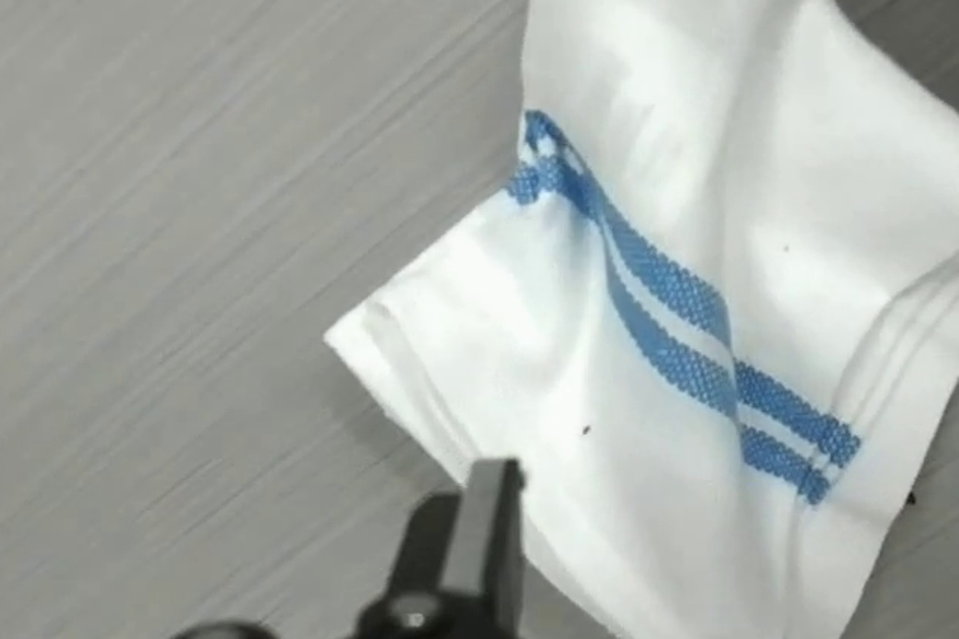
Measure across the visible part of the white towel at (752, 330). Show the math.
Actual size: about 12.7 cm
Opposite edges: (494, 196), (936, 426)
Apparent size = sqrt((936 - 494)^2 + (426 - 196)^2) = 498 px
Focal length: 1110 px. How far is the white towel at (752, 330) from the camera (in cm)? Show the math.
Distance = focal length * actual size / apparent size = 1110 * 12.7 / 498 = 28.3 cm
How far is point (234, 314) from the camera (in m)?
0.304
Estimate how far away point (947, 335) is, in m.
0.279
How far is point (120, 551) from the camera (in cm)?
32.8
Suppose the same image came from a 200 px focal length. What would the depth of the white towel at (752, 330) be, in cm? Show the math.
Distance = focal length * actual size / apparent size = 200 * 12.7 / 498 = 5.1 cm
